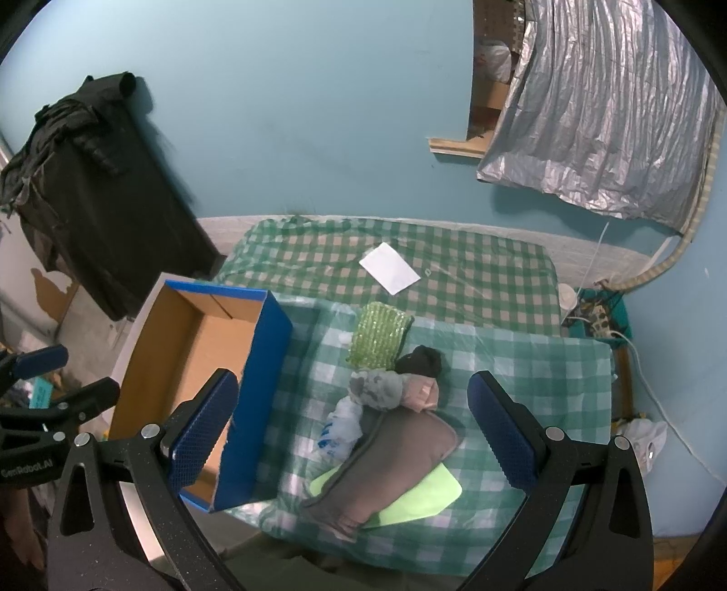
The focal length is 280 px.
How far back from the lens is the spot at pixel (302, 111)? Roughly 64.5 centimeters
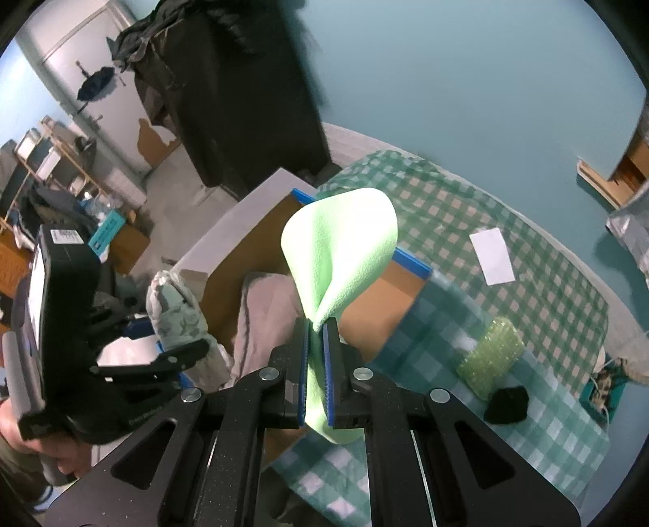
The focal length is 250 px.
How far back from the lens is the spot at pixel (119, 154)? Roughly 178.9 centimeters
